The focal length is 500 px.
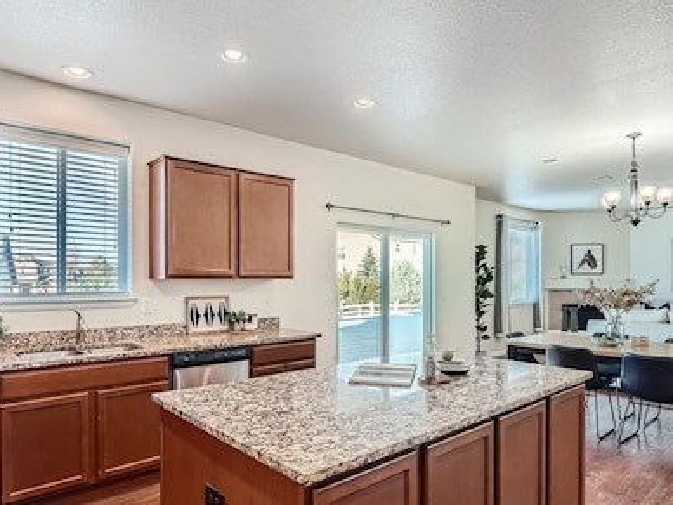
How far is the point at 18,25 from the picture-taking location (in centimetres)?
254

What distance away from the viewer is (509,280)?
28.9ft

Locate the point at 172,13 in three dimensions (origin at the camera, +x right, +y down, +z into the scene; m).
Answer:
(-0.80, -1.15, 2.46)

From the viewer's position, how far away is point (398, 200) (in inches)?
234

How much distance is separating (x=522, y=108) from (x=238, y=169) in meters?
2.23

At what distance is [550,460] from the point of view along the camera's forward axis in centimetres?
219

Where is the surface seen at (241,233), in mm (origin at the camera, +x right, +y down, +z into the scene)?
(-755, -142, 3947)

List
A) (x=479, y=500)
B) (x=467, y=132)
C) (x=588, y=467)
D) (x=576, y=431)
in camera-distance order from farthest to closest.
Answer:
(x=467, y=132), (x=588, y=467), (x=576, y=431), (x=479, y=500)

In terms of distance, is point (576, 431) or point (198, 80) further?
point (198, 80)

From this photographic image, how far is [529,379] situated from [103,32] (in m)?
2.74

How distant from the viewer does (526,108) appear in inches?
153

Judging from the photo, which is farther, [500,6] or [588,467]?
[588,467]

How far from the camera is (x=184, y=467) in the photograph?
170 cm

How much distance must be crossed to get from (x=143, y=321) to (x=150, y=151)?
4.20 feet

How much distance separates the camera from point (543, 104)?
381 centimetres

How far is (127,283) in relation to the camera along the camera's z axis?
361 centimetres

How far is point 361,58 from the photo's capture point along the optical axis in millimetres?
2989

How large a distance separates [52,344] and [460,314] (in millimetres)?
5006

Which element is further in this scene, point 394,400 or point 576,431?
point 576,431

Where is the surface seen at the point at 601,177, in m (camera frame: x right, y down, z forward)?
(3.26, -0.90, 6.46)

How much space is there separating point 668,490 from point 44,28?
14.8 feet

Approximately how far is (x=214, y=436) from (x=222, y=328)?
260cm

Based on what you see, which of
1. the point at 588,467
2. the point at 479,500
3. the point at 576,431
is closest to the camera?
the point at 479,500
